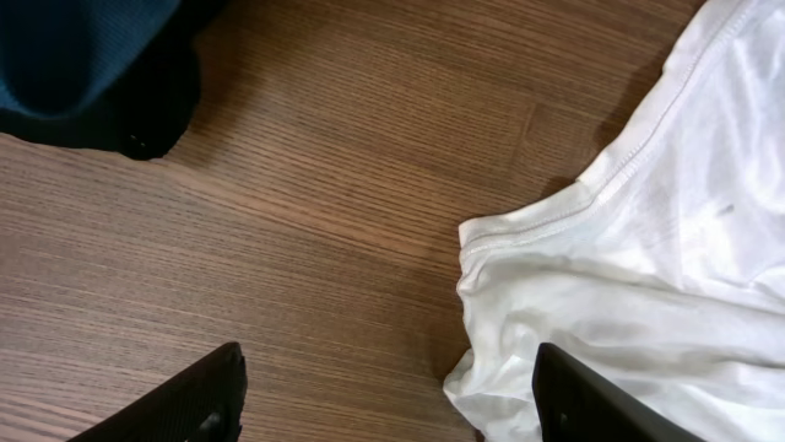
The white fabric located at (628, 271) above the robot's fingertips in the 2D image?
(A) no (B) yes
(B)
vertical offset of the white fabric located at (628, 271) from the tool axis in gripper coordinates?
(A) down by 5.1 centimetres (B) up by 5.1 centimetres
(A)
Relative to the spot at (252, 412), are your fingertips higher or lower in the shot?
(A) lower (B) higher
(B)
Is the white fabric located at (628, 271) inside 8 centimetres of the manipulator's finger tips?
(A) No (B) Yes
(A)
